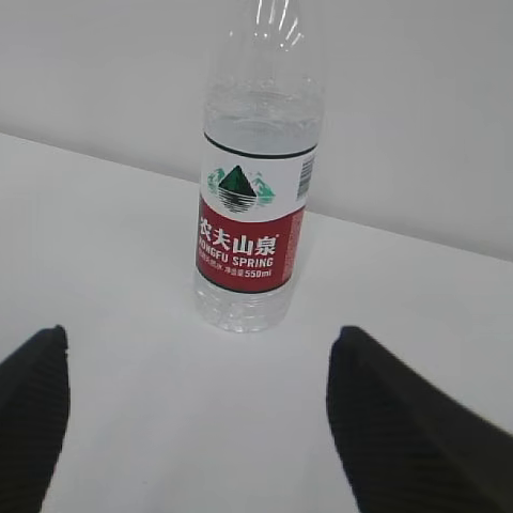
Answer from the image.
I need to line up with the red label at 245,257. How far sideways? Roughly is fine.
Right: 3 centimetres.
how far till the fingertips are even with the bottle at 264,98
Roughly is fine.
17 centimetres.
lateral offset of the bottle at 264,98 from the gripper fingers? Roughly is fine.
Right: 4 centimetres.
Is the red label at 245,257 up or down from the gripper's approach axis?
Down.
